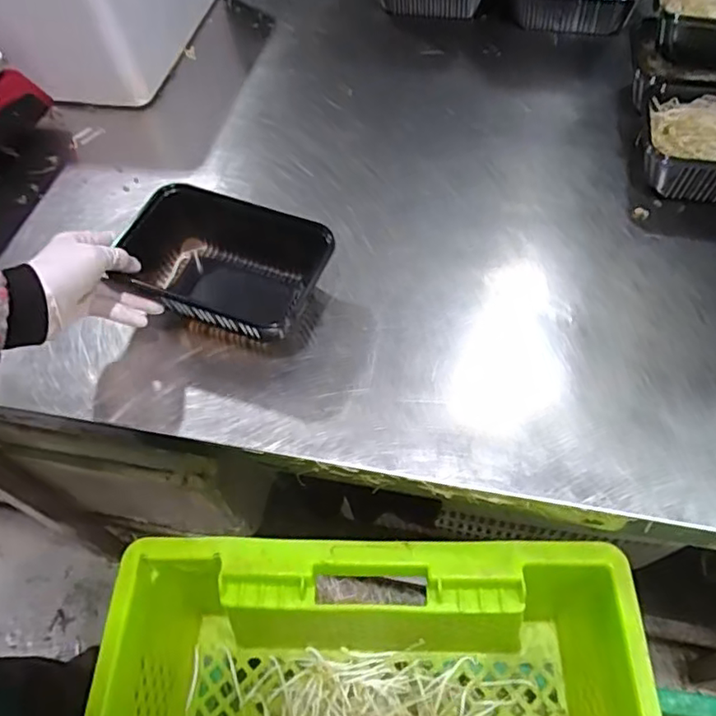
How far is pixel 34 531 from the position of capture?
4.288ft

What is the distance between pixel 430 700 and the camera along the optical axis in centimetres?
57.7

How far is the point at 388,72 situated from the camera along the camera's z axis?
2.536ft

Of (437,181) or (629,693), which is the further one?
(437,181)

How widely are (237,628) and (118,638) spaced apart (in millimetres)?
176

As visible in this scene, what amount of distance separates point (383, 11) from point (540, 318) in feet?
1.91

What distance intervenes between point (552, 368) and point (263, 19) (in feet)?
2.23

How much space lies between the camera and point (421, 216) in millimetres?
626

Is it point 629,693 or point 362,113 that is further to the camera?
point 362,113

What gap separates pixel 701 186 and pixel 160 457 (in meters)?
0.69

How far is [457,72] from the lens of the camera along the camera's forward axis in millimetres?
758

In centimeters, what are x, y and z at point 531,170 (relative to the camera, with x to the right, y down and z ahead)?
(19.2, -20.8, 64.9)

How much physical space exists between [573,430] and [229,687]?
0.41m

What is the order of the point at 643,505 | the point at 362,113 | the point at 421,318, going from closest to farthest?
1. the point at 643,505
2. the point at 421,318
3. the point at 362,113

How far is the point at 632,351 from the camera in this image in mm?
518

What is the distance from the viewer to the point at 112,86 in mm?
752

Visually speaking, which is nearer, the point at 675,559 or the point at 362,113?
the point at 362,113

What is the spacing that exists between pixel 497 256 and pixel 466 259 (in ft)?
0.10

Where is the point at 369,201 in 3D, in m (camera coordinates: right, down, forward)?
(0.013, -0.171, 0.640)

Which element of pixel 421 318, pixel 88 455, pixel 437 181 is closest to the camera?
pixel 421 318

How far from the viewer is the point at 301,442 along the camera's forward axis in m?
0.50

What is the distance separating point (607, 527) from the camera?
46.8 centimetres

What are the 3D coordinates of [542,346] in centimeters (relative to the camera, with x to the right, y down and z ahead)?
(16.6, -1.1, 53.4)
